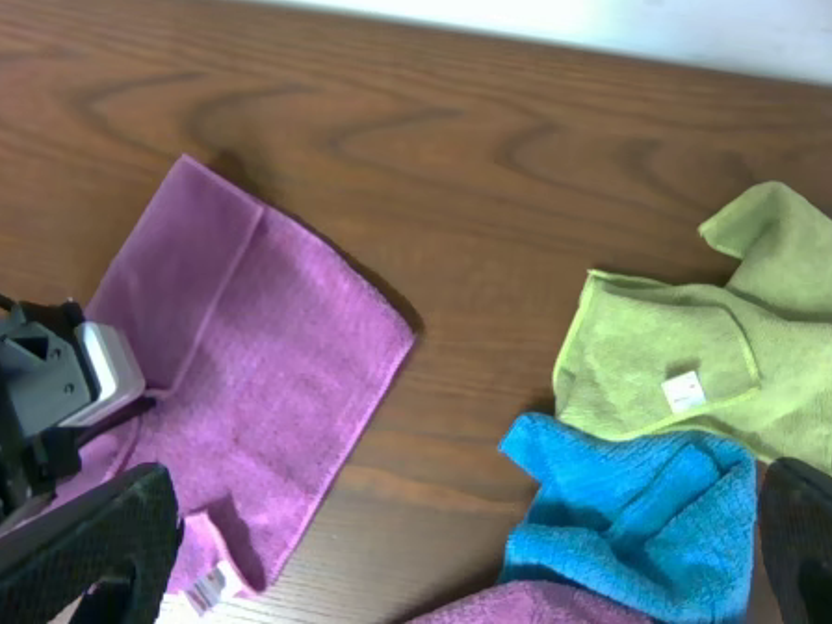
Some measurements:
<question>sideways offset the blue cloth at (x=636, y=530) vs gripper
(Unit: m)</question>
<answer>Right 0.109 m.</answer>
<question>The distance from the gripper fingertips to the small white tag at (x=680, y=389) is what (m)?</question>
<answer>0.313 m.</answer>
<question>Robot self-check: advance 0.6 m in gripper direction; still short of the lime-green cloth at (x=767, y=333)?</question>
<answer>No.</answer>
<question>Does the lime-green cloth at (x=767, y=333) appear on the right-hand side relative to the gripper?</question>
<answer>Yes.</answer>
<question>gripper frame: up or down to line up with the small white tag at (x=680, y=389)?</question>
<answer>Down.</answer>
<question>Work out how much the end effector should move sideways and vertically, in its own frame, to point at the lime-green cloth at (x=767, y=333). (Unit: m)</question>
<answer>Right 0.186 m; down 0.106 m.</answer>
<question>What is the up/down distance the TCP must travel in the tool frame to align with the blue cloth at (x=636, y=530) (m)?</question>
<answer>Down 0.222 m.</answer>
